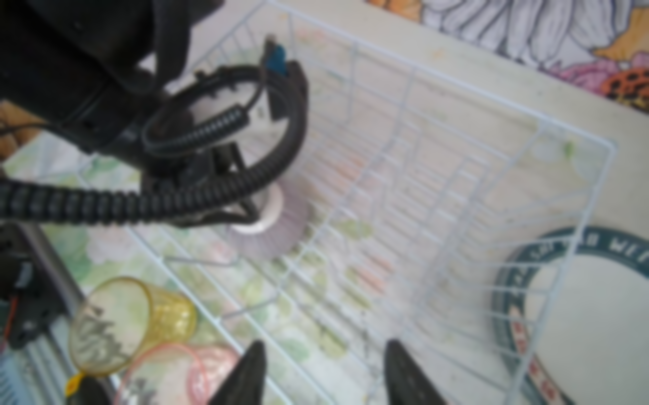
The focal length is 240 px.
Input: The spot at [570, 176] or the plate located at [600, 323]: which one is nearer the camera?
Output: the plate located at [600, 323]
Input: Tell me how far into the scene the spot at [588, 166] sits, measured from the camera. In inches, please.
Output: 13.1 inches
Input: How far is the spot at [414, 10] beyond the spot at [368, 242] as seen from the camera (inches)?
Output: 7.2 inches
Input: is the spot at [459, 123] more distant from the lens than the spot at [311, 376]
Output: yes
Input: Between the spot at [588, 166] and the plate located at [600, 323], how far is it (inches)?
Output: 7.9 inches
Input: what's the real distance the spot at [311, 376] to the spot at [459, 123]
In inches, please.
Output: 15.5 inches
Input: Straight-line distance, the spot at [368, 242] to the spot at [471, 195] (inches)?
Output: 6.0 inches
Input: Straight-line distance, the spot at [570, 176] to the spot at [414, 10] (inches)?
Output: 15.7 inches
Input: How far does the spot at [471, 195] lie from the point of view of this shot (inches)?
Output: 12.9 inches
